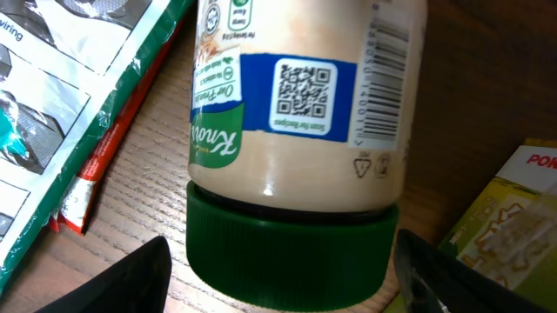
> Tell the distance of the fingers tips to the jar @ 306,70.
6cm.
